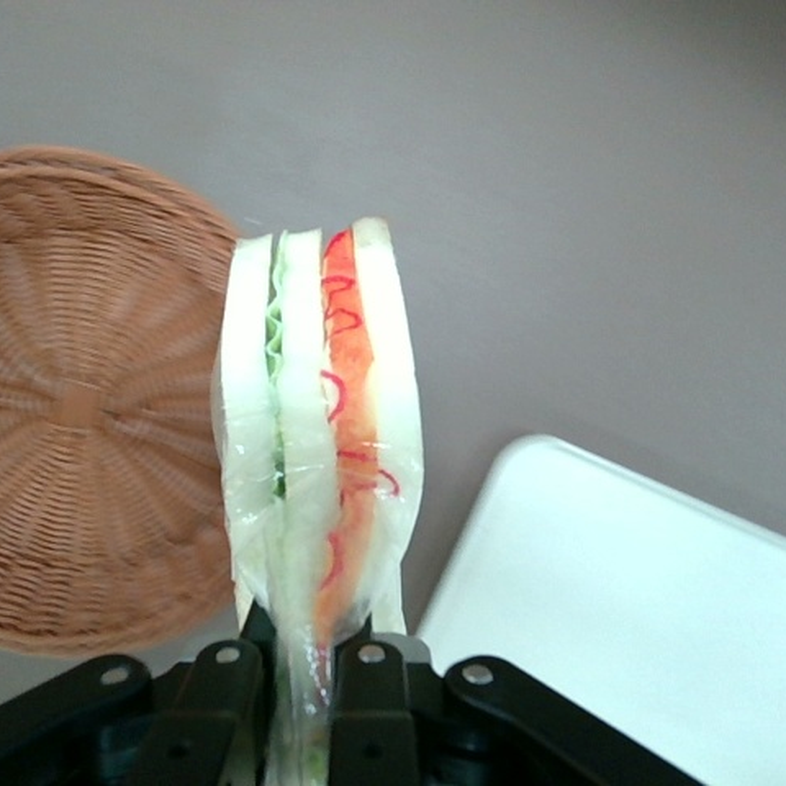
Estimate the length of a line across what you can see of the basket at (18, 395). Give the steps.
True size ≈ 28.8 cm
Opposite edges: (30, 652), (39, 147)
Size in pixels = √((39 - 30)² + (652 - 147)²) = 505 px
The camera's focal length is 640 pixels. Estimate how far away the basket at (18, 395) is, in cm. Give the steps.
Distance = focal length · true size / size in pixels = 640 · 28.8 / 505 = 36.5 cm
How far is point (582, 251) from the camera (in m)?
0.417
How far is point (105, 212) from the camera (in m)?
0.372
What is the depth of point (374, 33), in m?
0.396
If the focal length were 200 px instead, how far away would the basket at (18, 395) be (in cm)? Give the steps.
Distance = focal length · true size / size in pixels = 200 · 28.8 / 505 = 11.4 cm
